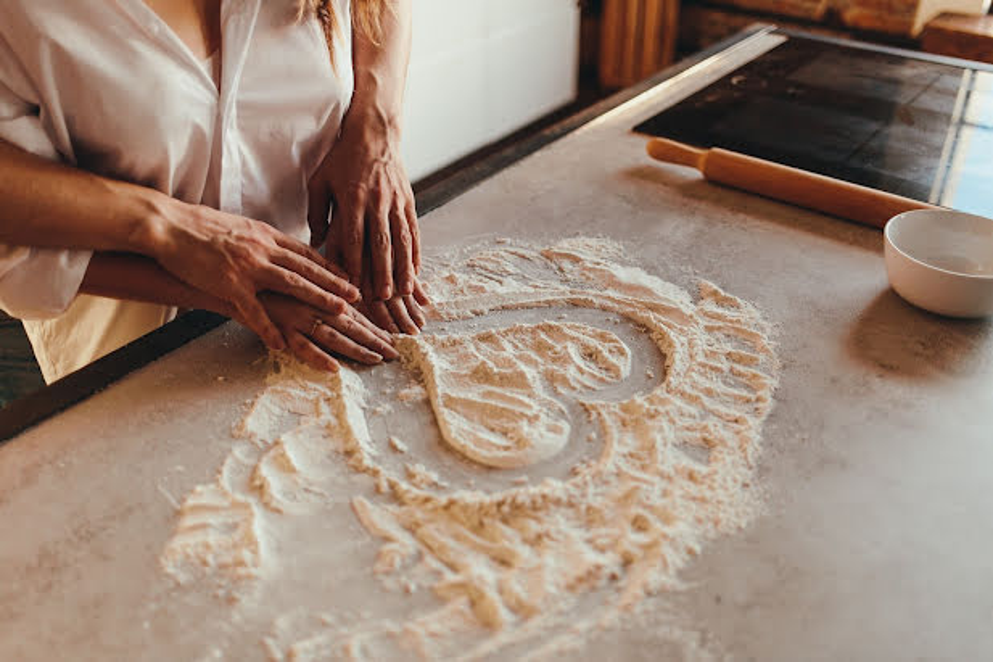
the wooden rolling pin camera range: 1.49 meters
